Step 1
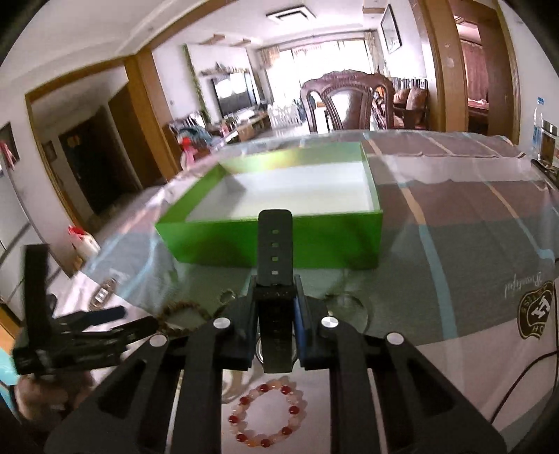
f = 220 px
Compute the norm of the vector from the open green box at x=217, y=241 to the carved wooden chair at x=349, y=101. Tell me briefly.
Straight line: 93.0 centimetres.
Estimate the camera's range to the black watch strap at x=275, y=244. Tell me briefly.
I'd say 12.1 centimetres.
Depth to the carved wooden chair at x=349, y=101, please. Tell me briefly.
I'd estimate 82.9 centimetres.
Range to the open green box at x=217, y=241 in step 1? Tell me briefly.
24.0 centimetres or so.
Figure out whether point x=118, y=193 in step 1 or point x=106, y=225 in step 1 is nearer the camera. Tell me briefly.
It's point x=106, y=225 in step 1.
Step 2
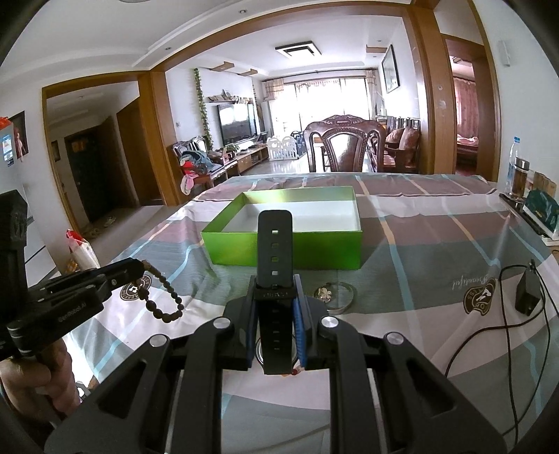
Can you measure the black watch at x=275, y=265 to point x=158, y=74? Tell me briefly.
Approximately 384.5 centimetres.
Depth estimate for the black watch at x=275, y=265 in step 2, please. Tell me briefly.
Approximately 11.8 centimetres.
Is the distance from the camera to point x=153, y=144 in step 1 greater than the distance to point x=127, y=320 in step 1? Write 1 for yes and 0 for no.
1
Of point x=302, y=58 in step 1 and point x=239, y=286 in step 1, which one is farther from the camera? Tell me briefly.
Farther: point x=302, y=58 in step 1
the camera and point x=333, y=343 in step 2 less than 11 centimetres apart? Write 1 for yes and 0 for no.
1
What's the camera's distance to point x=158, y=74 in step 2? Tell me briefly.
That's 239.8 centimetres.
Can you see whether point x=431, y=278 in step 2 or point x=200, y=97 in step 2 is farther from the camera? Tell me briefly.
Point x=200, y=97 in step 2 lies farther out.
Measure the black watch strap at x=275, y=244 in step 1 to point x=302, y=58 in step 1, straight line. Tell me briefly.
The distance is about 615.1 centimetres.
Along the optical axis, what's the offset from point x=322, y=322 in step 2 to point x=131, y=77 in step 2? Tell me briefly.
206.3 centimetres, approximately.
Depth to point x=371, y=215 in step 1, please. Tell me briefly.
Point x=371, y=215 in step 1 sits about 16.9 centimetres away.
